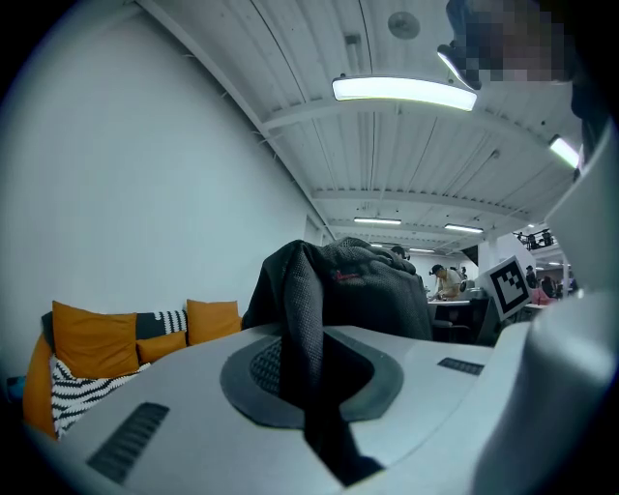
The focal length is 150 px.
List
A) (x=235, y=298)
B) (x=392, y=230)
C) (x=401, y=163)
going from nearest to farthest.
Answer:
(x=235, y=298) < (x=401, y=163) < (x=392, y=230)

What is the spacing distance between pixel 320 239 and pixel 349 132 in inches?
132.41

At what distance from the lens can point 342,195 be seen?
9.513 ft

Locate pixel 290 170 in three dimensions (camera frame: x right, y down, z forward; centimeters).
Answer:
(-26.0, -126.6, 221.9)

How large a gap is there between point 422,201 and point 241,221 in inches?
123.10

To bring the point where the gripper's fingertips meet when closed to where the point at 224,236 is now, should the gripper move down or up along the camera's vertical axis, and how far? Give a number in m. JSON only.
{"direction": "up", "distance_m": 0.172}

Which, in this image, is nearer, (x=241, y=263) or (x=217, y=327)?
(x=217, y=327)

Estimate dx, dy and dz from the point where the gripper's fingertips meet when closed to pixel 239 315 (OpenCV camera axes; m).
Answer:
(-0.816, 0.761, 1.475)

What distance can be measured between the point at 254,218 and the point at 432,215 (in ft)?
13.529

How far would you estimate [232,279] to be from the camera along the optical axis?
58.69 inches

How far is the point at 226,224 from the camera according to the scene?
4.508 ft

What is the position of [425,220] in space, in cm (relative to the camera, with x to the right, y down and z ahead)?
(334.9, -77.2, 345.5)

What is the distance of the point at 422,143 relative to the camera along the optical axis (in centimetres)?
135.3

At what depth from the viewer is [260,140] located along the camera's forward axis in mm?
1656

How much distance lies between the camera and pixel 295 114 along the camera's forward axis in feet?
4.044

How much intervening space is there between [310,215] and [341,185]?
1167 mm

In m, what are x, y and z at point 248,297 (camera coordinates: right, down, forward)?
(-0.737, 0.622, 1.727)

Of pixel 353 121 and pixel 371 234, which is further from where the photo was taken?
pixel 371 234

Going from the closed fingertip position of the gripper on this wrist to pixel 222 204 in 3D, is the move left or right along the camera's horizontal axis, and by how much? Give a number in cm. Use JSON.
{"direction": "left", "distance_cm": 83.2}

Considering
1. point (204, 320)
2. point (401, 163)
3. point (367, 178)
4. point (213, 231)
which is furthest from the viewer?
point (367, 178)

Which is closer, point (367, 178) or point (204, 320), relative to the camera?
point (204, 320)

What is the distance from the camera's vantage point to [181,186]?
0.884 metres

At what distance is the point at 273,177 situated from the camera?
203.5 cm

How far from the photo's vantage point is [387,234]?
14.840 feet

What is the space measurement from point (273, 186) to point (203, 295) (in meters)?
1.702

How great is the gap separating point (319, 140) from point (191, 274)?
2.173 meters

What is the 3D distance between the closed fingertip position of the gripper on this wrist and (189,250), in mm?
1327
